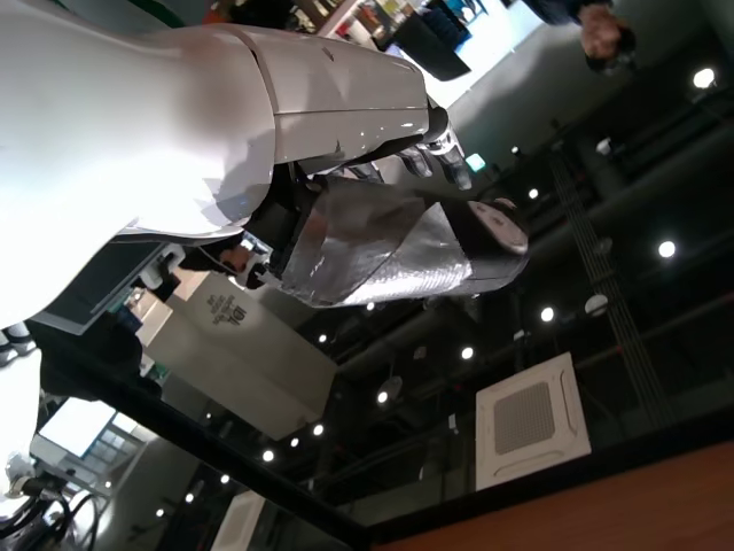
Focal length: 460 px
<question>What depth would a depth sensor at the camera report for the spot at pixel (251,474)? Give it in m. No need to be exact. Number only.</question>
<answer>0.8</answer>
<question>From where the camera sits, does the spot at pixel (361,30) lie nearer than the spot at pixel (541,451)? (Y/N)</question>
<answer>Y</answer>
<question>Not the pixel distance, the real one: how far is the spot at pixel (520,88) from the spot at pixel (155,412)? Give it in m. No need to be exact. Number only.</question>
<answer>6.6</answer>
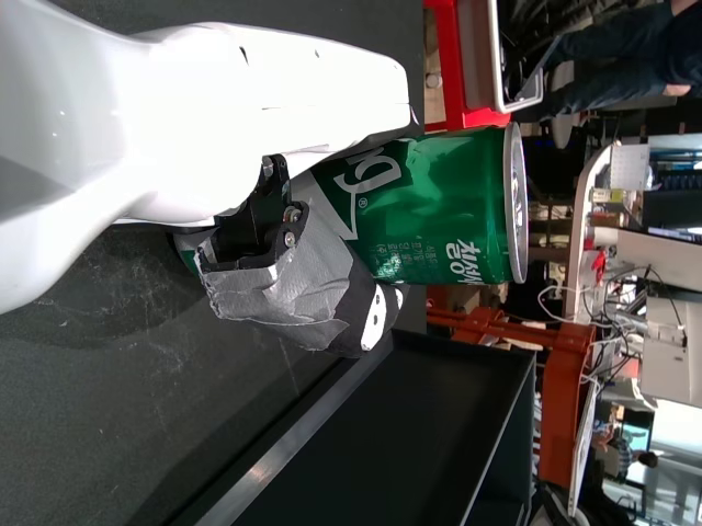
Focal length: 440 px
<question>What depth would a depth sensor at the camera report for the spot at pixel (315,373)? Give it in m. No need to be exact. Number only.</question>
<answer>0.3</answer>
<question>From where the camera sits, does the spot at pixel (8,436) lie nearer than the spot at pixel (623,235)? (Y/N)</question>
<answer>Y</answer>
<question>Not the pixel distance, the real one: how far is the spot at pixel (669,204) from the spot at pixel (92,487)? Give it in m. No need to be exact. Number only.</question>
<answer>2.5</answer>
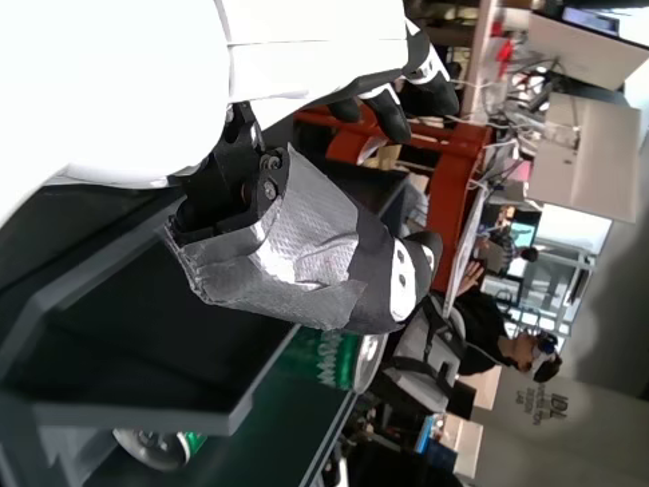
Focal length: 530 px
<question>What depth would a depth sensor at the camera report for the spot at pixel (555,113)? Give it in m. No need to be exact. Number only.</question>
<answer>1.8</answer>
<question>From where the camera sits, does the spot at pixel (458,126) lie nearer than the spot at pixel (601,431)? (Y/N)</question>
<answer>Y</answer>
<question>Not the pixel distance, the real one: how far is the spot at pixel (458,126) from the spot at pixel (622,198)? Give it in m. No need to be exact. Number only.</question>
<answer>0.6</answer>
